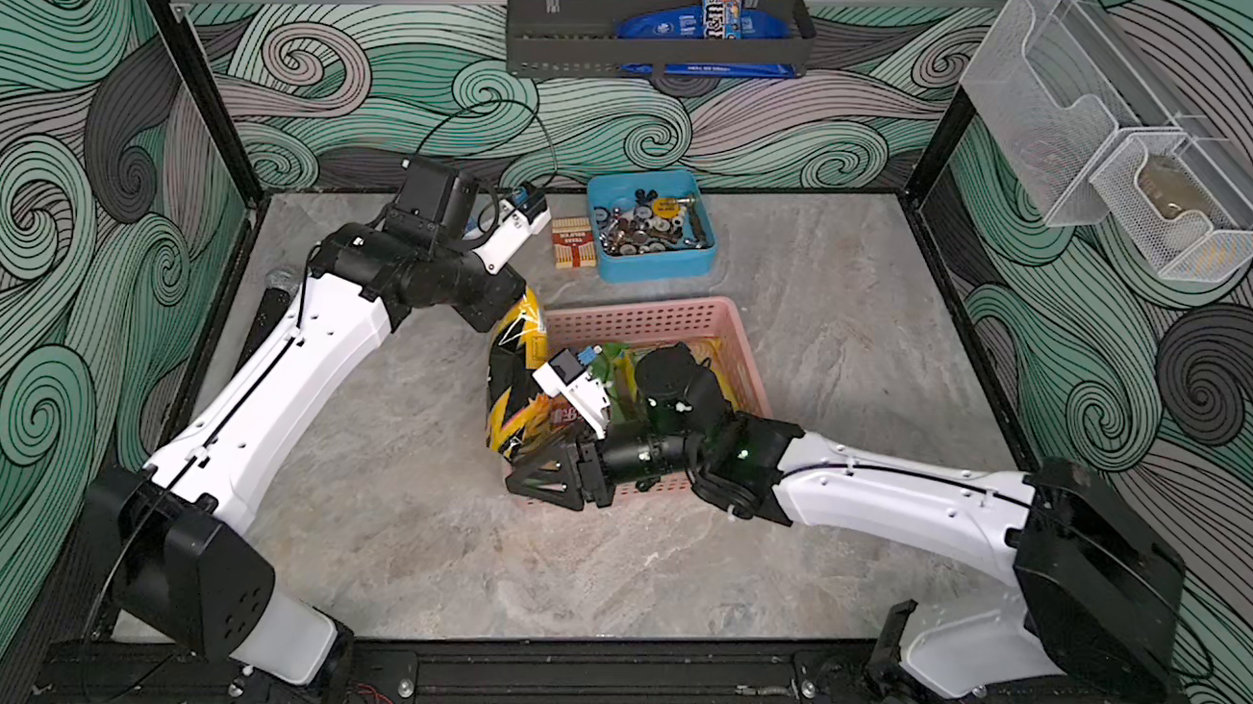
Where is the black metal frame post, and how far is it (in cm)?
(173, 35), 100.3 cm
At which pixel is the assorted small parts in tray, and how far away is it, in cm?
(653, 225), 117.3 cm
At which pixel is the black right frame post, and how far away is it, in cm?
(943, 127), 115.6 cm
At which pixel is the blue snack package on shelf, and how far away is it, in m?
(719, 14), 0.915 m
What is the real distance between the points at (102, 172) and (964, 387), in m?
1.19
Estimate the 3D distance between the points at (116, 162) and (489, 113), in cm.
53.8
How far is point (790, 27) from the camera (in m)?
0.96
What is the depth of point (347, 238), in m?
0.55
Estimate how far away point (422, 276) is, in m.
0.56
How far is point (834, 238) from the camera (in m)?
1.18
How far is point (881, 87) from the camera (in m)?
1.12
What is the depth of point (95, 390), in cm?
85.8
